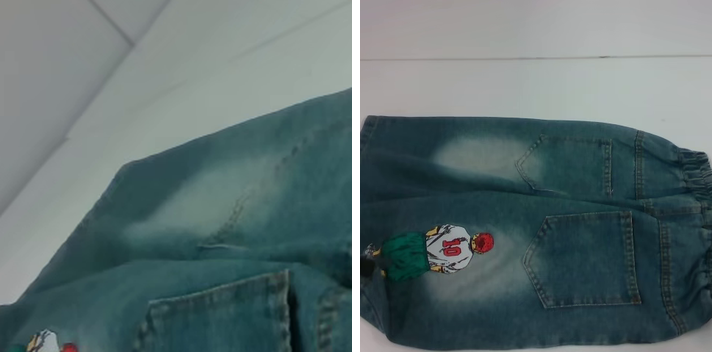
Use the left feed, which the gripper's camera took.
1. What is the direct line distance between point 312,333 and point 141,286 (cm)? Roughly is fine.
16 cm
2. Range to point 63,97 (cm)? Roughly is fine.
106 cm
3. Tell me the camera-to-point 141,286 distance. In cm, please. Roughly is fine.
42 cm
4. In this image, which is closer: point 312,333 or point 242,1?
point 312,333
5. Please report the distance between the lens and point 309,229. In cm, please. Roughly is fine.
38 cm
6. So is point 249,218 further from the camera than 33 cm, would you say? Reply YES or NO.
YES
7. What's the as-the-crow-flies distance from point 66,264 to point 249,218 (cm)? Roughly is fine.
23 cm
